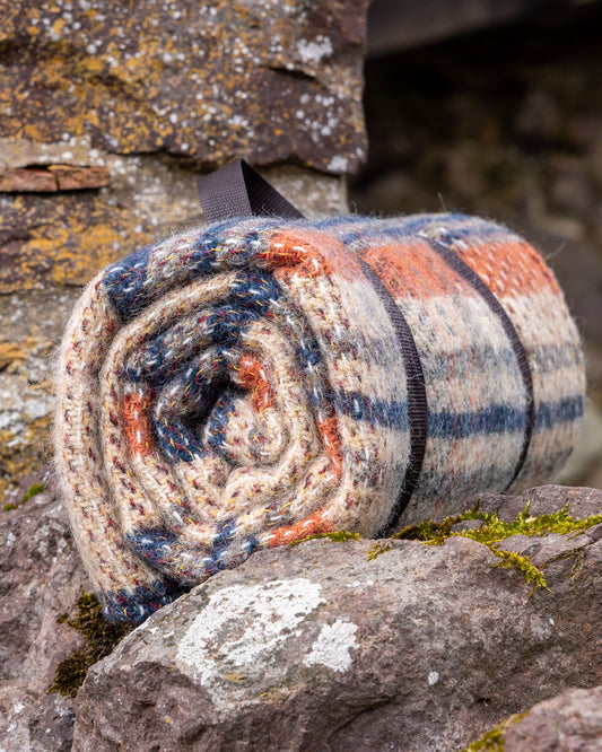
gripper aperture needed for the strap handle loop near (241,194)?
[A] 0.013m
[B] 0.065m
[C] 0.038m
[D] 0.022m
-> C
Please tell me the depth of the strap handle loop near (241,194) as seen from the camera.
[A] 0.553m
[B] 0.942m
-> B
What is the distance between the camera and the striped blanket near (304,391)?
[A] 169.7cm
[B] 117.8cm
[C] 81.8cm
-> C
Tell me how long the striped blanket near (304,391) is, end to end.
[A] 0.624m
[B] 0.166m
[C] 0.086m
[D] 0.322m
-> D
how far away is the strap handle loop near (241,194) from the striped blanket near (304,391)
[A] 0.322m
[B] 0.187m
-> B
